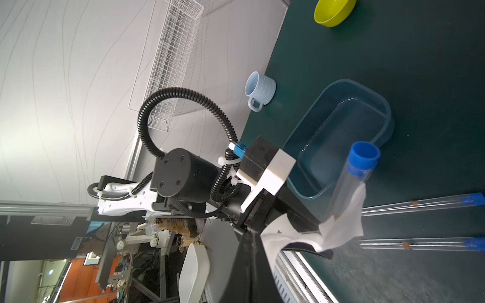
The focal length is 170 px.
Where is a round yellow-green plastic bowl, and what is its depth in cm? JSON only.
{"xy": [329, 19], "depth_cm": 46.5}
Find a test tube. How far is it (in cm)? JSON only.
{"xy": [418, 206], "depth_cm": 27.5}
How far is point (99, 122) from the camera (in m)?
0.59
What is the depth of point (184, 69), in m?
0.63
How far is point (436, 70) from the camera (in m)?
0.30
